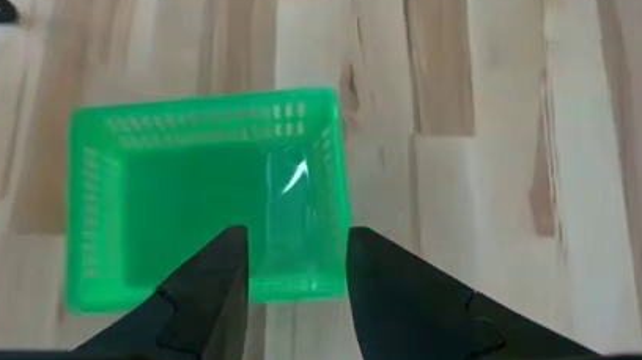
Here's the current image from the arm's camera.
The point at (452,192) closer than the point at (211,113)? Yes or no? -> no
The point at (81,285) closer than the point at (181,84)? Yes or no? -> yes
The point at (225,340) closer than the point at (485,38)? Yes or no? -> yes
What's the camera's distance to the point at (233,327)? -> about 8 cm
